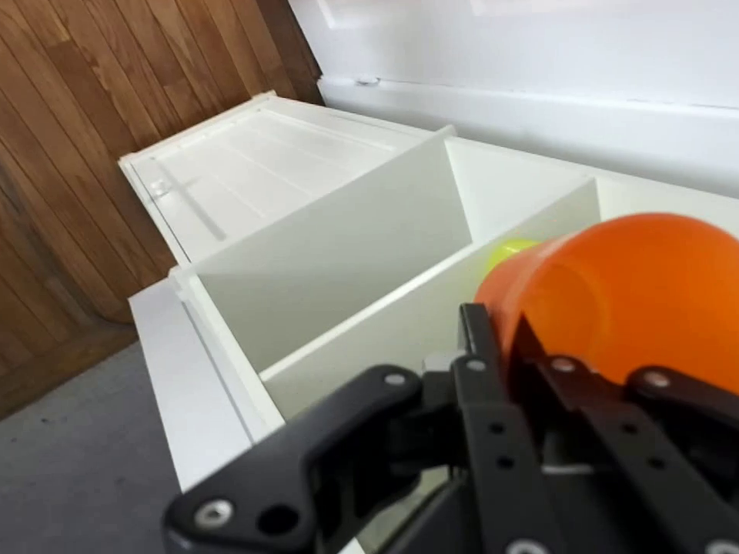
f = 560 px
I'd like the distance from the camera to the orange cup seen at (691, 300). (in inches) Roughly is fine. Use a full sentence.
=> From the lens, the orange cup seen at (691, 300) is about 7 in away.
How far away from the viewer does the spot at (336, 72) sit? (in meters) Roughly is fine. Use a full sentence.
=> From the viewpoint of this photo, the spot at (336, 72) is 1.41 m away.
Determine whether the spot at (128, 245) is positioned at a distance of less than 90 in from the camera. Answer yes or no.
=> yes
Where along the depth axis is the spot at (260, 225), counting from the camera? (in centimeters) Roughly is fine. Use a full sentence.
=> The range from the camera to the spot at (260, 225) is 66 cm.
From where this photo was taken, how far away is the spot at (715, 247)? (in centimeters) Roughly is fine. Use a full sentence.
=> The range from the camera to the spot at (715, 247) is 17 cm.
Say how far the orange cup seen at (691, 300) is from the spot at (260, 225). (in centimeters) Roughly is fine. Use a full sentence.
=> The spot at (260, 225) lies at a distance from the orange cup seen at (691, 300) of about 54 cm.
